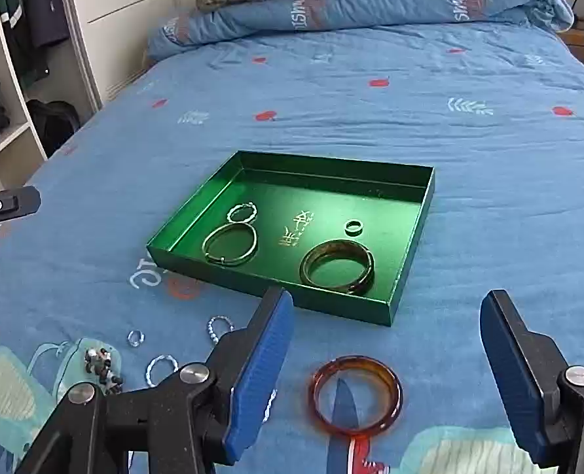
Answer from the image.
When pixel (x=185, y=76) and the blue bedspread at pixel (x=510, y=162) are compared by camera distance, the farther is pixel (x=185, y=76).
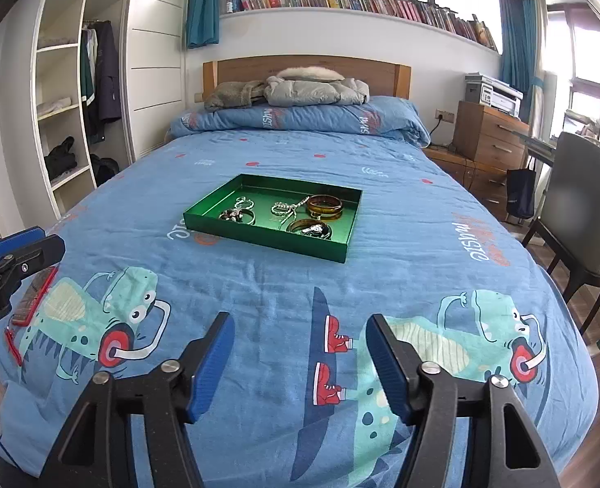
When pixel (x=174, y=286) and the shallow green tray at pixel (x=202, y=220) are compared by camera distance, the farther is the shallow green tray at pixel (x=202, y=220).
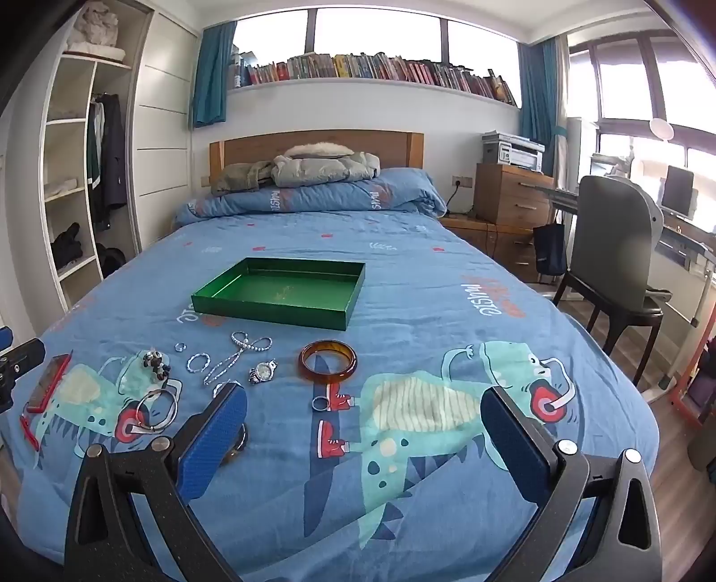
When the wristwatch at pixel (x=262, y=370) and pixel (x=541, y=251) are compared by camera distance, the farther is pixel (x=541, y=251).
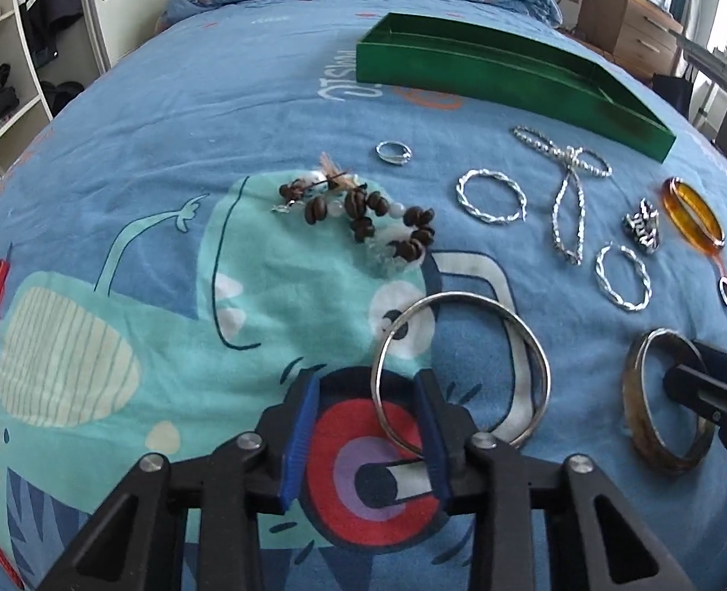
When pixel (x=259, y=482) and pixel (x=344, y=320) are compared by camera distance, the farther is pixel (x=344, y=320).
